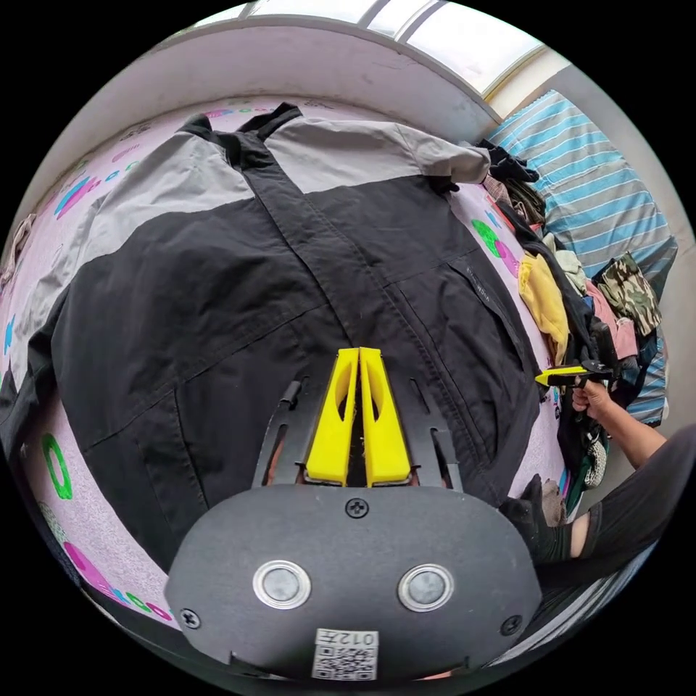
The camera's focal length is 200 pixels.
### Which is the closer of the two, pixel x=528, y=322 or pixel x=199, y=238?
pixel x=199, y=238

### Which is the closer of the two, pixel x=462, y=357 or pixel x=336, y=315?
pixel x=336, y=315

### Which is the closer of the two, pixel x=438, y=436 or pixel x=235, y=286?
pixel x=438, y=436

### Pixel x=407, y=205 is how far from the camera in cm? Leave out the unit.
28.6

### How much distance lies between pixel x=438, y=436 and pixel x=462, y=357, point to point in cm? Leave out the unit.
19.8

